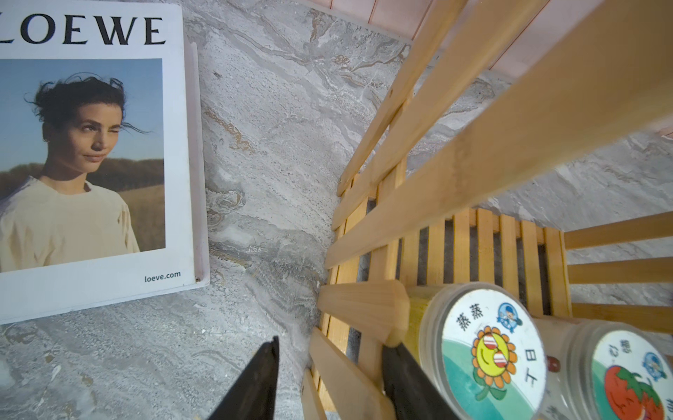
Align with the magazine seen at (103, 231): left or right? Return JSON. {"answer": "left"}
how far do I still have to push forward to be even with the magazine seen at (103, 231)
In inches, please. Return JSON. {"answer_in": 4}
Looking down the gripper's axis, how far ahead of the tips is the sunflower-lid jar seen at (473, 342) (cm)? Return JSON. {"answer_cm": 3}
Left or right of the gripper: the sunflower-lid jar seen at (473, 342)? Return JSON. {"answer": "right"}
